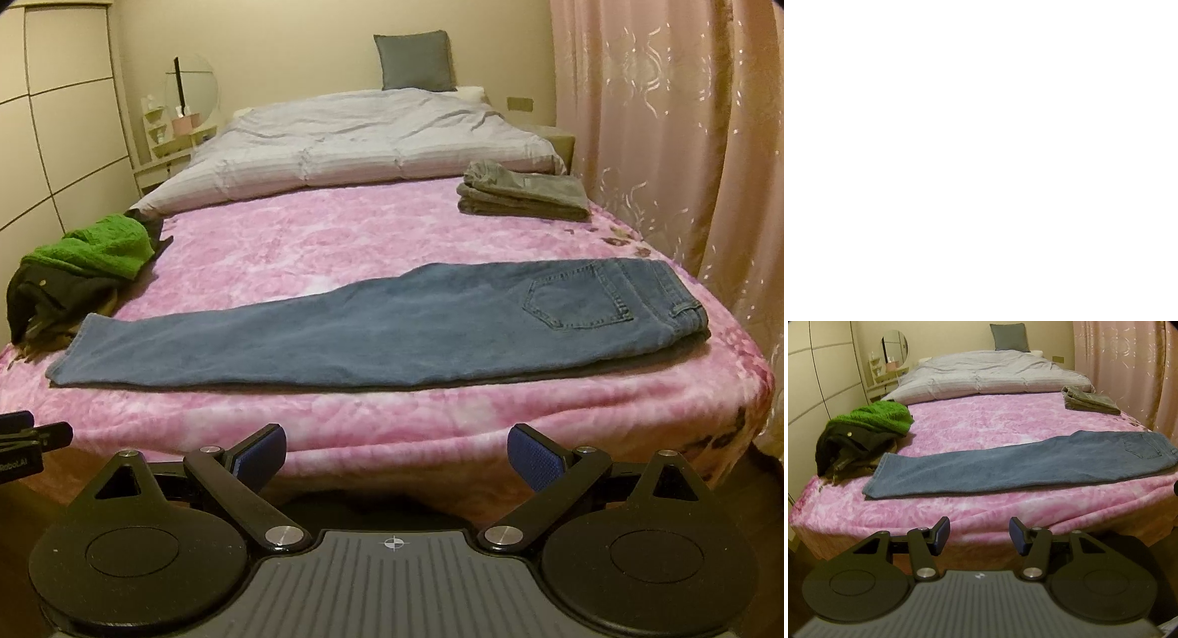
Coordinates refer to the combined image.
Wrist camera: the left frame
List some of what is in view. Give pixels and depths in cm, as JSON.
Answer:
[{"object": "pink blanket", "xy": [304, 241], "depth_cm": 74.4}]

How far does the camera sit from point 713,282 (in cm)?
84.6

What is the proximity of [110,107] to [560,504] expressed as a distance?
279.6 cm

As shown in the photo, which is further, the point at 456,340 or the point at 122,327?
the point at 122,327

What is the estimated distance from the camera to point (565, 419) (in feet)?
0.972

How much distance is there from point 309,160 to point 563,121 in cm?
158.1

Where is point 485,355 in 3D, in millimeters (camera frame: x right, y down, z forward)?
(94, 35, 367)

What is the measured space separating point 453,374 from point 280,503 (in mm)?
210

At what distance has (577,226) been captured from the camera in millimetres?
676

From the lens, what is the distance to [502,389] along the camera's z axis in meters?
0.328

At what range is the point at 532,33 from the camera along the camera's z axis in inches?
65.21

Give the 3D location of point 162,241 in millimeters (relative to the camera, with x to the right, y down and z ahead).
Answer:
(-592, -207, 826)

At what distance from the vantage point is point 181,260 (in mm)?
747

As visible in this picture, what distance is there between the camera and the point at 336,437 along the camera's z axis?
1.034 ft

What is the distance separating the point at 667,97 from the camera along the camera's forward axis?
35.04 inches

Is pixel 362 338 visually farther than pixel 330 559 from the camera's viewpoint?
Yes

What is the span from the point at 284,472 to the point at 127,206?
2.427 metres

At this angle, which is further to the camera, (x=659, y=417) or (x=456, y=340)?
(x=456, y=340)
